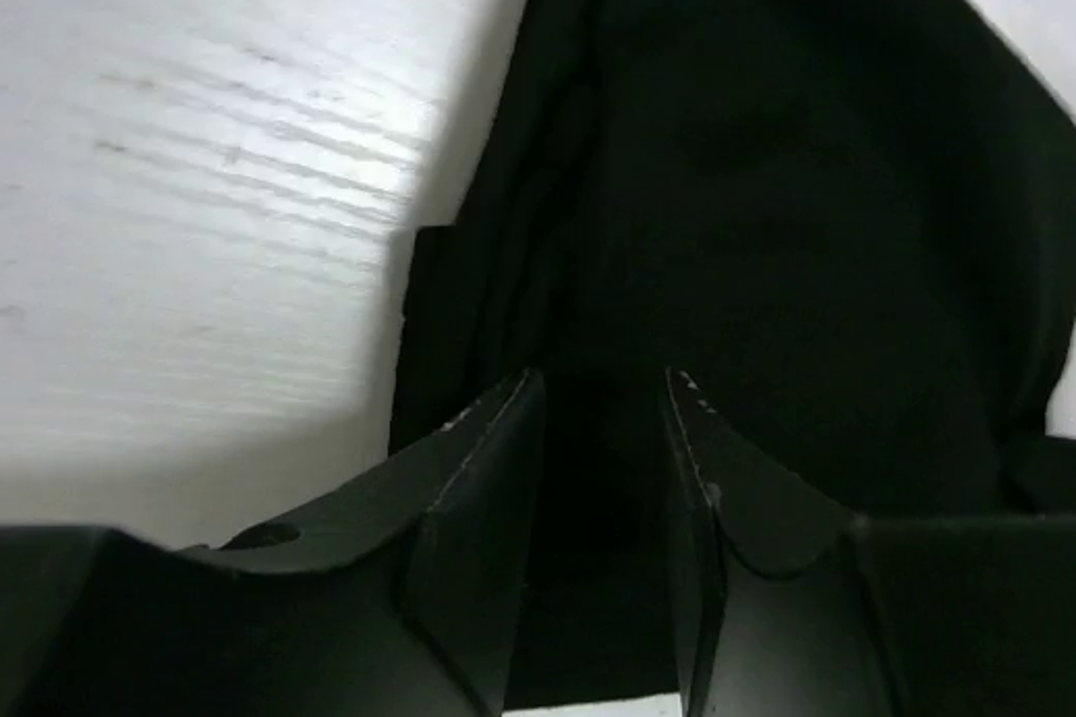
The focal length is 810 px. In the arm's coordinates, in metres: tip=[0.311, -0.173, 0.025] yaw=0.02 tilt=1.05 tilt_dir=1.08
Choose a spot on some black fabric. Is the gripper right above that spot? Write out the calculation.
Black fabric: pixel (776, 175)
Going straight down, the gripper lands at: (551, 383)
Gap right in the picture ≈ 0.063 m
Gap up in the picture ≈ 0.045 m
Picture right, in the arm's axes = (cos(yaw), sin(yaw)) = (cos(0.02), sin(0.02)) = (1.000, 0.020)
Picture up, in the arm's axes = (-sin(yaw), cos(yaw)) = (-0.020, 1.000)
Move = gap right · picture right + gap up · picture up = 0.063 · (1.000, 0.020) + 0.045 · (-0.020, 1.000) = (0.062, 0.046) m
New position = tip + move = (0.311, -0.173) + (0.062, 0.046) = (0.373, -0.127) m
Length of the move = √(0.062² + 0.046²) = 0.077 m
Lined up (within 0.02 m)? 0.077 ≥ 0.02, so no
